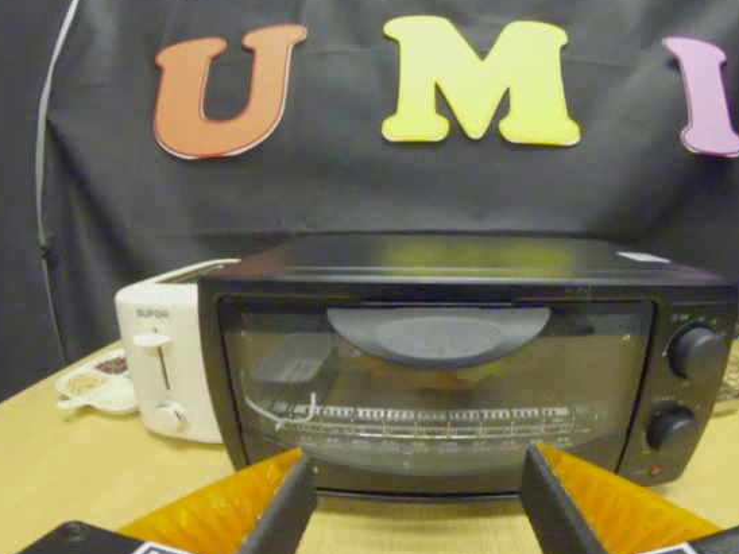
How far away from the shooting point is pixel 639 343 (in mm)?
184

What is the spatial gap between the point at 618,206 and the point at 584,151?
12.3cm

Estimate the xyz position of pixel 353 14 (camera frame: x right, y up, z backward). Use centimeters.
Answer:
(-4.9, 57.9, -70.9)

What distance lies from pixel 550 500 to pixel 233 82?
86.8cm

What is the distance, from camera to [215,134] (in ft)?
2.45

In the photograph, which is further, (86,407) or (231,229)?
(231,229)

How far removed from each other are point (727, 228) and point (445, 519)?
0.81m

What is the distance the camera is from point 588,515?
9.0 cm

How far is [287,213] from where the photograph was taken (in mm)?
738

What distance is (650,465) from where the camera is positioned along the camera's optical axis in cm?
19.2

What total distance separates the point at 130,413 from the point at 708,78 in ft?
3.67

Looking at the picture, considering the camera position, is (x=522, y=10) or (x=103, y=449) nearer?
(x=103, y=449)

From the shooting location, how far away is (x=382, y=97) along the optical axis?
70.4cm

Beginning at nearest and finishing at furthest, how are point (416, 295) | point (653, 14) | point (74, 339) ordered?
point (416, 295)
point (653, 14)
point (74, 339)

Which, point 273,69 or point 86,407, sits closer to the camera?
point 86,407

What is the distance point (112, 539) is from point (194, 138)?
819 millimetres

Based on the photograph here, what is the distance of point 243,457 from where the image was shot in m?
0.23

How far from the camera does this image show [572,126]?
665mm

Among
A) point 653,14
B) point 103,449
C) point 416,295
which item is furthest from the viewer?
point 653,14

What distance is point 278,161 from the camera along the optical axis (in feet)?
2.40

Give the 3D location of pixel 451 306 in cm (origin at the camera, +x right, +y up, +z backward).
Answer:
(3.6, -1.5, -19.3)

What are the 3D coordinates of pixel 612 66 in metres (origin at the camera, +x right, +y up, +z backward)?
(0.438, 0.467, -0.652)

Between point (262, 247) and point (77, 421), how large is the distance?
18.44 inches
